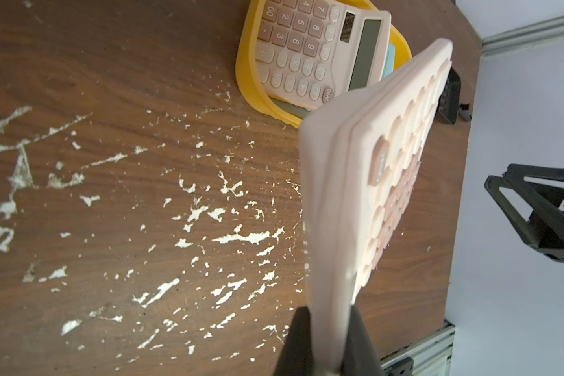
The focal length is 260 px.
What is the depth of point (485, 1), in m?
0.604
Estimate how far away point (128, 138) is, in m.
0.231
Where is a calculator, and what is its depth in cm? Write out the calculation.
Position in the image: (323, 40)
Edges: (303, 107), (334, 0)
Apparent size = √((334 - 303)² + (107 - 0)²) = 111 px
Real size ≈ 11.9 cm
Depth = focal length × real size / apparent size = 260 × 11.9 / 111 = 27.9 cm
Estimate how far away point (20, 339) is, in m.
0.198
